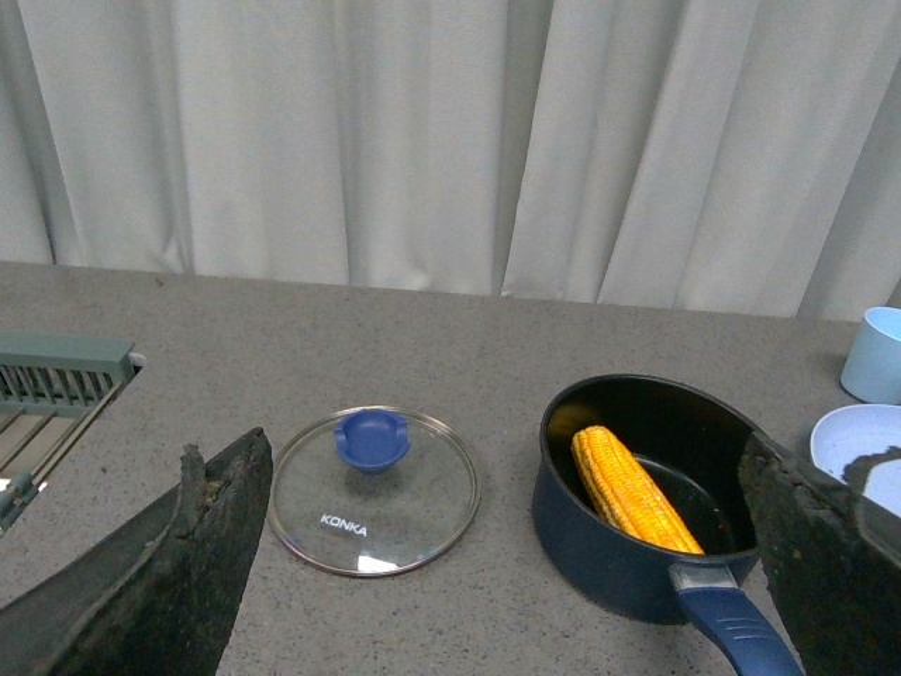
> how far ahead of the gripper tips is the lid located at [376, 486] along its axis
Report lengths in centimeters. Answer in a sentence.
The gripper's remaining advance to be level with the lid located at [376, 486] is 25.2 centimeters.
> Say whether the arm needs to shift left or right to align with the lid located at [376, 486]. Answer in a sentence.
To line up with the lid located at [376, 486], the gripper must shift left.
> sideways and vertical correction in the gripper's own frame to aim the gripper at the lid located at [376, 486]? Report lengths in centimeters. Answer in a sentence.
To center the lid located at [376, 486] on the tool axis, the gripper moves 6.8 centimeters left and 25.2 centimeters down.
